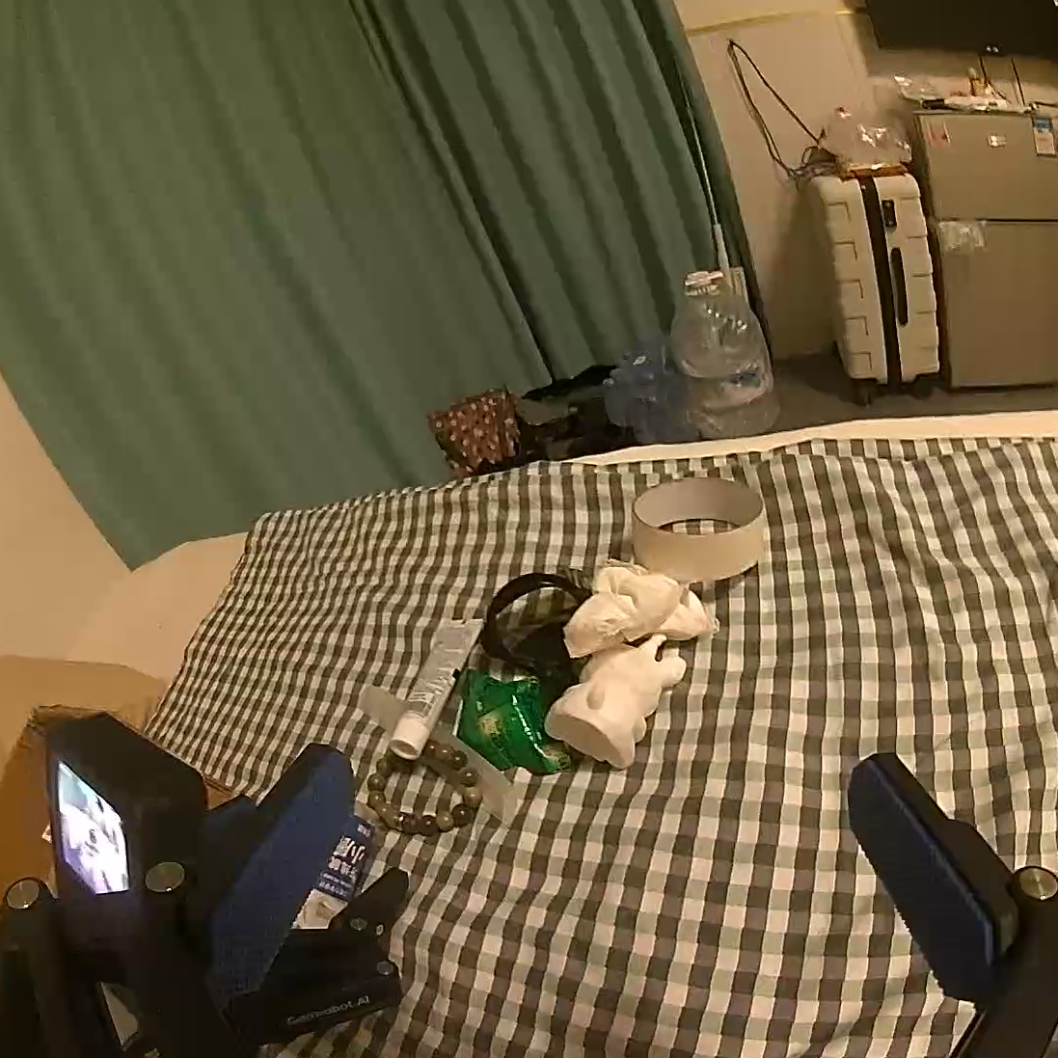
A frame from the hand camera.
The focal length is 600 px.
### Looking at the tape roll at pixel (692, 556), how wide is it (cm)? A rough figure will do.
Around 8 cm

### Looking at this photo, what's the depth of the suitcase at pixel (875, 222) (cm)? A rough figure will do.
Around 113 cm

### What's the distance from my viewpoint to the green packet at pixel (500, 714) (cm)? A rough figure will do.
Around 31 cm

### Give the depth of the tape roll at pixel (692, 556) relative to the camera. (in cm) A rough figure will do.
Around 32 cm

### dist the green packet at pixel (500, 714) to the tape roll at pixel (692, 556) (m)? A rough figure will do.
Around 0.13 m

